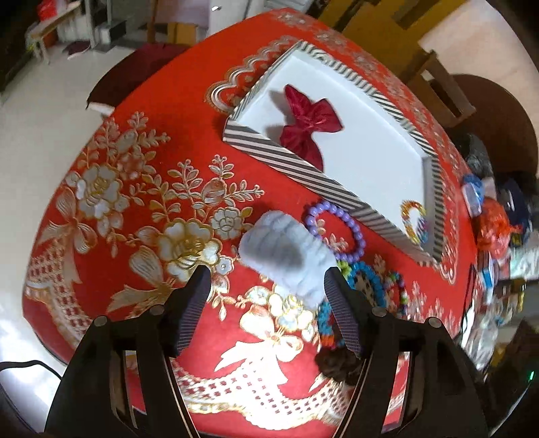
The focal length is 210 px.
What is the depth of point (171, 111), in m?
0.175
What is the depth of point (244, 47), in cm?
23.3
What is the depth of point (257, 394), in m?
0.145
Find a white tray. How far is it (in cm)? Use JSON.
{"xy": [379, 163], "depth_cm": 25.6}
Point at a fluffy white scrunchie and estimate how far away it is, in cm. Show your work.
Location: (279, 248)
Endpoints: (273, 281), (308, 231)
Size in pixels = sqrt((308 - 273)^2 + (281 - 231)^2) = 61 px
True size ≈ 4.6 cm
Depth = focal length * true size / size in pixels = 210 * 4.6 / 61 = 15.8 cm
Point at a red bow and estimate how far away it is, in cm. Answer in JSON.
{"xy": [319, 116], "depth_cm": 20.9}
